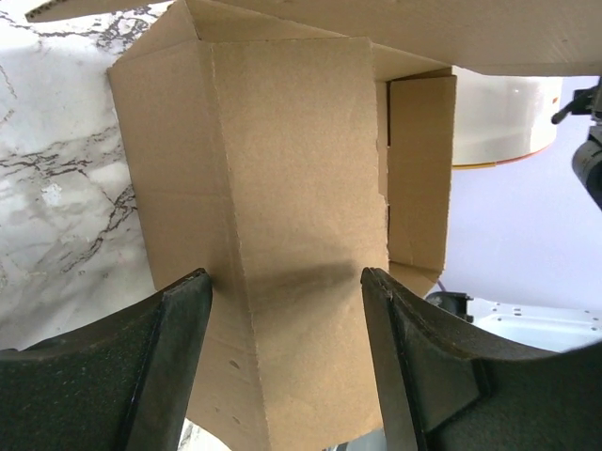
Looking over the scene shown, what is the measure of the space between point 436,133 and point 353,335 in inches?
8.85

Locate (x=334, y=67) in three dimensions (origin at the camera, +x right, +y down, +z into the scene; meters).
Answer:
(0.011, -0.060, 0.134)

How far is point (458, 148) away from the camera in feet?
1.612

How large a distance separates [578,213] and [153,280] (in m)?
0.782

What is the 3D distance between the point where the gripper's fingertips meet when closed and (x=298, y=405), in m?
0.056

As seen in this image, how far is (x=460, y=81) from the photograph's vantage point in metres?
0.452

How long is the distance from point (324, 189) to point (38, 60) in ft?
0.366

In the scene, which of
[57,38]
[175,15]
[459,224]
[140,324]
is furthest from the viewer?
[459,224]

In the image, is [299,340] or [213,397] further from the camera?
[213,397]

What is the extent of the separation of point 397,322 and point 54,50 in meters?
0.152

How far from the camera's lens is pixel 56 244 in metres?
0.137

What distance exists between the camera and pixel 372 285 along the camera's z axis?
0.427 feet

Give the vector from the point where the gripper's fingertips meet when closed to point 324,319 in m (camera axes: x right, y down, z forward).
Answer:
(0.015, 0.019, 0.004)

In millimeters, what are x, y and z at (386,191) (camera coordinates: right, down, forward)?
(80, -38, 360)

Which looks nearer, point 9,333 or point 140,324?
point 140,324

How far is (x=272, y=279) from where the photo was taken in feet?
0.448

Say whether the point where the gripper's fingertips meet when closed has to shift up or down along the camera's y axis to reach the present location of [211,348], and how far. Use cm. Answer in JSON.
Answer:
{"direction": "down", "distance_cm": 3.2}

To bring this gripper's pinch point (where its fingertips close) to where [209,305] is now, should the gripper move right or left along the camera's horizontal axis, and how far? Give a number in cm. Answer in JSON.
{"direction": "left", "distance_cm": 3.0}

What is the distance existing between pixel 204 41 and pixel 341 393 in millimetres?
151

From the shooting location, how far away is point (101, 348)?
0.231 ft

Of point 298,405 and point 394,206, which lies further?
point 394,206

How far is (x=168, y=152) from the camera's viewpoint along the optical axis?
136 mm

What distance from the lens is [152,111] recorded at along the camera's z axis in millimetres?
136

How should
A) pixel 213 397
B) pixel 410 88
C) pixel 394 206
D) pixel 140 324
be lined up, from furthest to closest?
1. pixel 394 206
2. pixel 410 88
3. pixel 213 397
4. pixel 140 324

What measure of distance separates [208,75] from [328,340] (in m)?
0.112

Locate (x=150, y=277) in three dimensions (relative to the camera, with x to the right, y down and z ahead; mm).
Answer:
(-75, 23, 180)

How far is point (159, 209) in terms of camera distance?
6.09 inches
